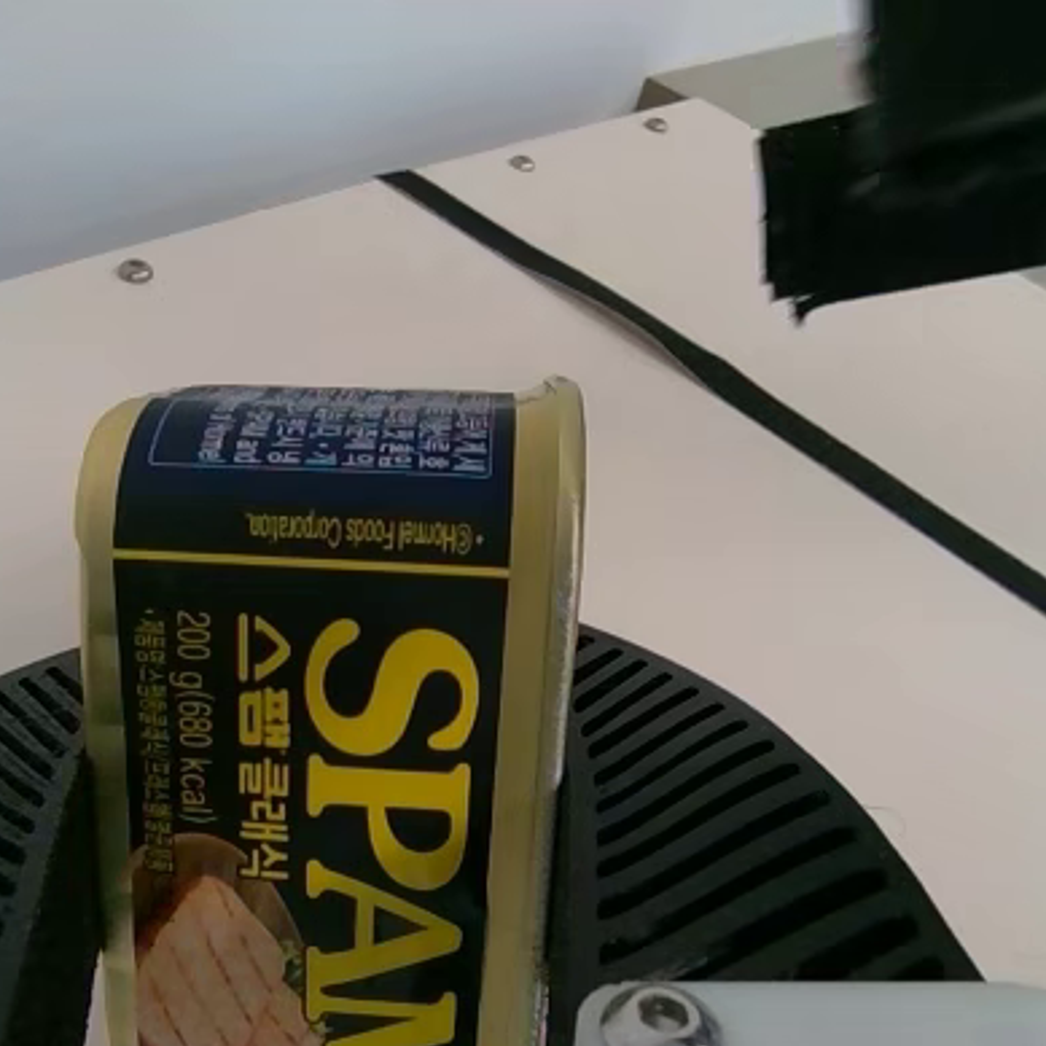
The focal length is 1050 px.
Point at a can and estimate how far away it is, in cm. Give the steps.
Location: (332, 576)
Edges: (98, 787), (555, 787)
Size in pixels = 555 - 98 = 457 px
Real size: about 4.5 cm
Depth = focal length * real size / size in pixels = 1050 * 4.5 / 457 = 10.3 cm
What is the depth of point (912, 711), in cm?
34.4
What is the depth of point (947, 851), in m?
0.308
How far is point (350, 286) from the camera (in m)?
0.446
